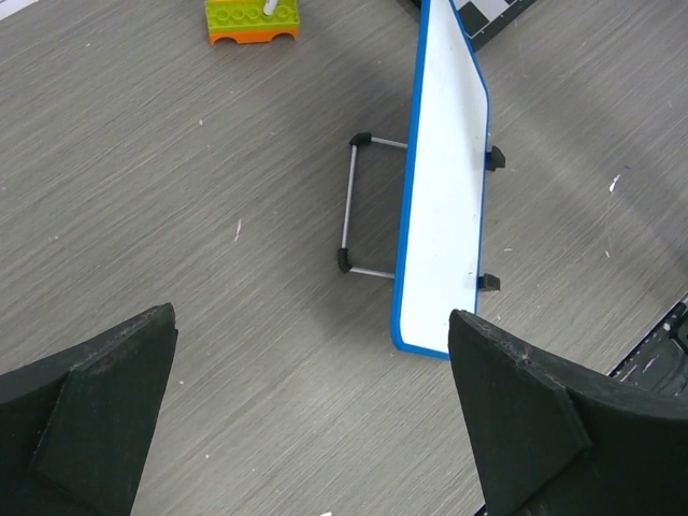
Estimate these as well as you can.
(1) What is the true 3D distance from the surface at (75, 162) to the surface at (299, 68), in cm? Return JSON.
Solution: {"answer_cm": 26}
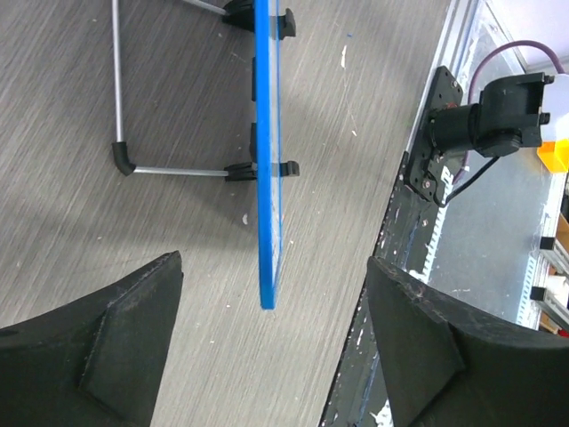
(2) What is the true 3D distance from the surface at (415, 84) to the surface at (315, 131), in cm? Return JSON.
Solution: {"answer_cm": 22}
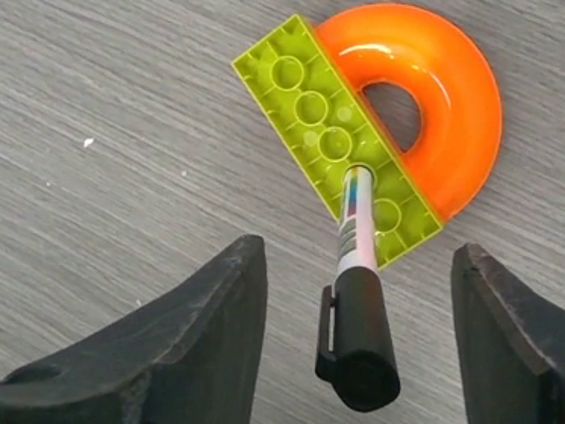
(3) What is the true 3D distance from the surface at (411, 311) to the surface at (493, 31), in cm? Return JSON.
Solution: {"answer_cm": 12}
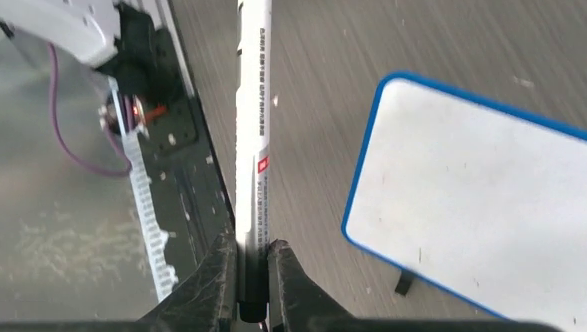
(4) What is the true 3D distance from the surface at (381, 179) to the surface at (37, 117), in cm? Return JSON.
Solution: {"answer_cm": 58}
